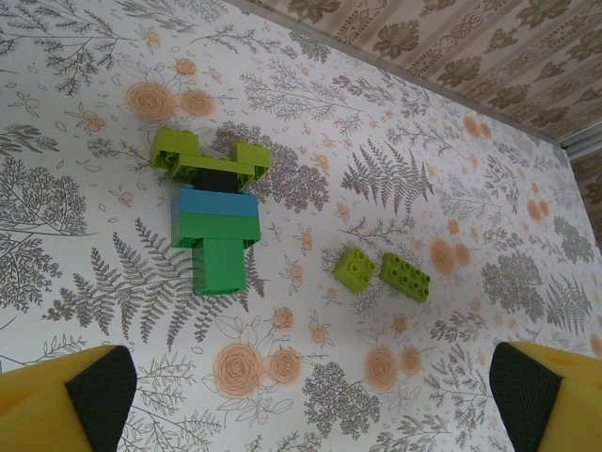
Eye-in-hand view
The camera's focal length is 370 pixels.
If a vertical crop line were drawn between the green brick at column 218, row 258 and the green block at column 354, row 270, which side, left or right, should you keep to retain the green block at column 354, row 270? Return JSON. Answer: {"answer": "right"}
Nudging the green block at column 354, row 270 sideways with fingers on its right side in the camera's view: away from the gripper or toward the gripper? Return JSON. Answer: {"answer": "toward the gripper"}
